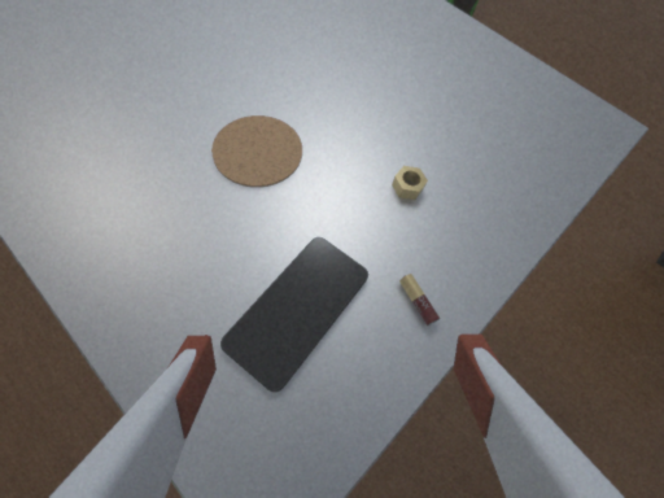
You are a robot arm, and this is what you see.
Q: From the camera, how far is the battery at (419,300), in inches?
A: 13.4 inches.
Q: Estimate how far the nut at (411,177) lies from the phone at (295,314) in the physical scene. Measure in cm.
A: 20.4 centimeters.
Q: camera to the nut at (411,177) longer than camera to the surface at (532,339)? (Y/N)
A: N.
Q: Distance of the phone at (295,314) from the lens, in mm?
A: 331 millimeters.
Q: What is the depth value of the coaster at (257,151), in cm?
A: 41.4 centimeters.
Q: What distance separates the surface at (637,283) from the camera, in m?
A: 1.305 meters.
